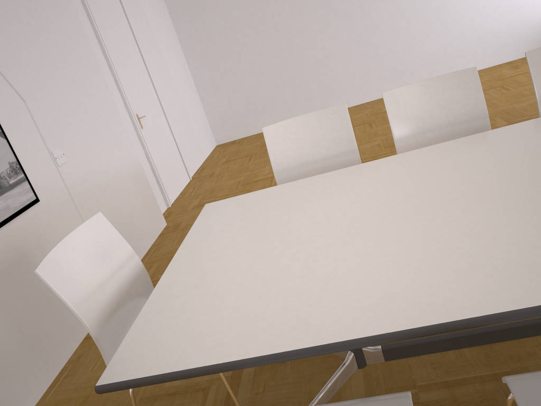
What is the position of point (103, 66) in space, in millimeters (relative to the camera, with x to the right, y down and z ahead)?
(-1572, -1191, 4402)

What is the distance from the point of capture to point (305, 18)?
6.44m

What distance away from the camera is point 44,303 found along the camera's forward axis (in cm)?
270

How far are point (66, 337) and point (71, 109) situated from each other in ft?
5.32

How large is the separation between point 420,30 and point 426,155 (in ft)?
16.4

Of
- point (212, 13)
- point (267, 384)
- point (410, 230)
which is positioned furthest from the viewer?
point (212, 13)

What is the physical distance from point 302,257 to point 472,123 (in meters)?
1.39

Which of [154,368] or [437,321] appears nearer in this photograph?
[437,321]

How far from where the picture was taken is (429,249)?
1.31 m

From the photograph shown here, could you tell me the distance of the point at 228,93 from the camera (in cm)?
693

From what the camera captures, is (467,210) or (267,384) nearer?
(467,210)

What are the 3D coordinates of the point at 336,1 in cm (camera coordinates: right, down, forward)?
(89, -258, 632)

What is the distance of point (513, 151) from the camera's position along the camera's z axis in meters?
1.75

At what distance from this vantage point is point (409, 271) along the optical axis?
124 cm

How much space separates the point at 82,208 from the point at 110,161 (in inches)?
24.8

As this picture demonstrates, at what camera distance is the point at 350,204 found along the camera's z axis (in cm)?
176

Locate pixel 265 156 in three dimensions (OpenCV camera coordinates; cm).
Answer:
(-6, -44, 570)

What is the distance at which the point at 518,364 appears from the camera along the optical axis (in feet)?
5.75

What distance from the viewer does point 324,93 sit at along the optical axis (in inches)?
267

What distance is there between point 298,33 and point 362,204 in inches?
209

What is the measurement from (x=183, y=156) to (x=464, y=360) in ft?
14.7

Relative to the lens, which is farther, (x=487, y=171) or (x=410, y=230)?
(x=487, y=171)

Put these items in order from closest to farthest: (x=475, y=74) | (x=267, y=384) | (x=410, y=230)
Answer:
(x=410, y=230) → (x=267, y=384) → (x=475, y=74)
